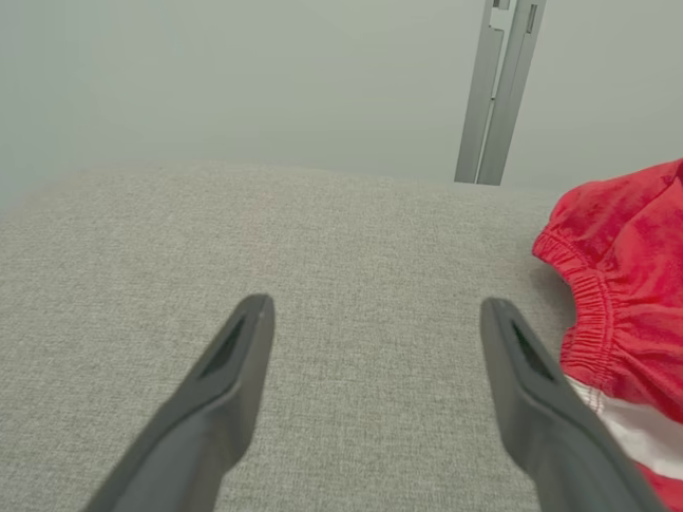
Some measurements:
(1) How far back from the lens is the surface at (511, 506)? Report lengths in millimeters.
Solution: 196 millimeters
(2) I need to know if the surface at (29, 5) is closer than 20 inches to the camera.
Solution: nope
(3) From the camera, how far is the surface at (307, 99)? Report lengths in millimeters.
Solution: 772 millimeters
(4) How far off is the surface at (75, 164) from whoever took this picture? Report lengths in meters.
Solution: 0.865 meters
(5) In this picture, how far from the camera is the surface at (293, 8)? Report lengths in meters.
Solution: 0.713 meters
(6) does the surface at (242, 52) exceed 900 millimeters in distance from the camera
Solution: nope
